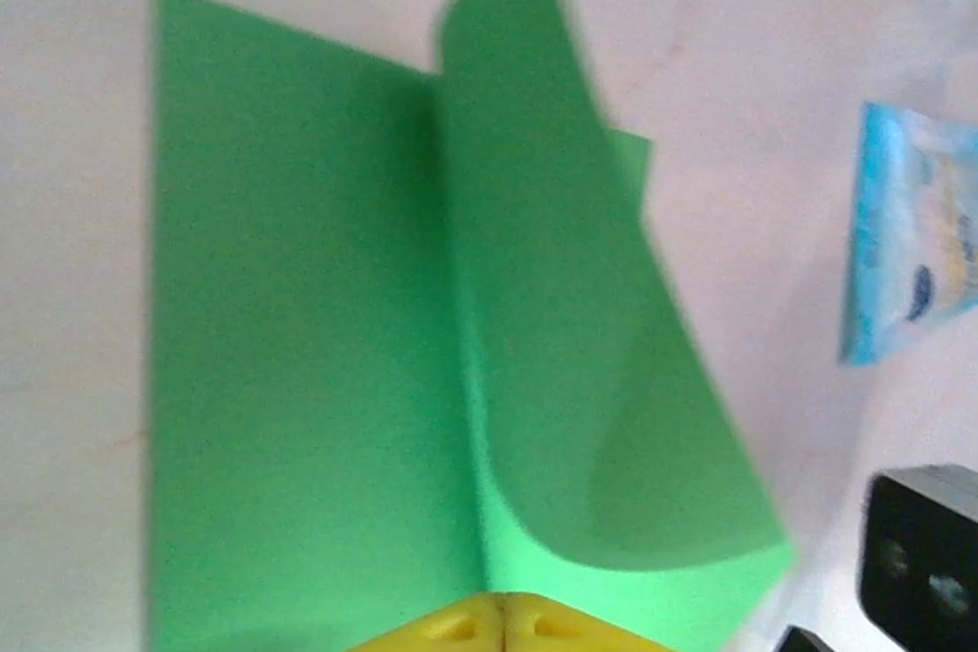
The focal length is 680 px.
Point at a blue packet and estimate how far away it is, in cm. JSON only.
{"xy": [932, 178], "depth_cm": 27.3}
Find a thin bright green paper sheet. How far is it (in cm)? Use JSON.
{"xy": [433, 394], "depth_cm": 11.7}
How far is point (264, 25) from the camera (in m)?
0.09
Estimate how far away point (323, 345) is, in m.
0.10
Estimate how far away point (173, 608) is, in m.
0.09
